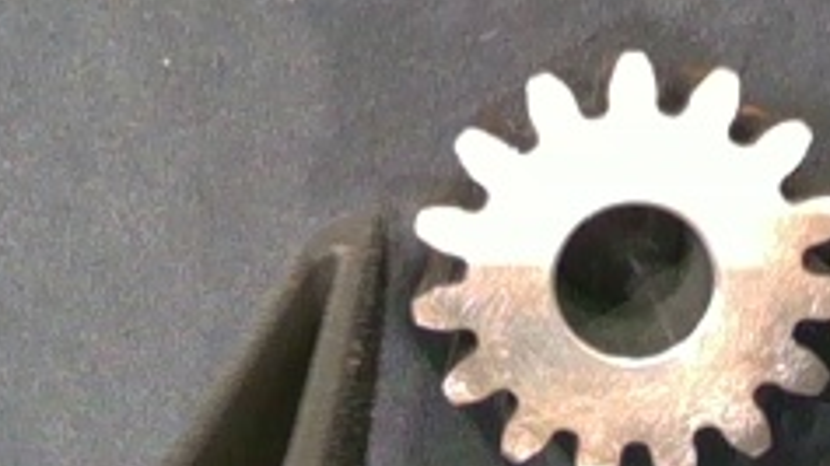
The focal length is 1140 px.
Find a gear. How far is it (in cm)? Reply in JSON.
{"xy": [656, 162], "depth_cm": 11.3}
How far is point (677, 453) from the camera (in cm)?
11.8
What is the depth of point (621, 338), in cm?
12.4
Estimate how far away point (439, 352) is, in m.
0.133
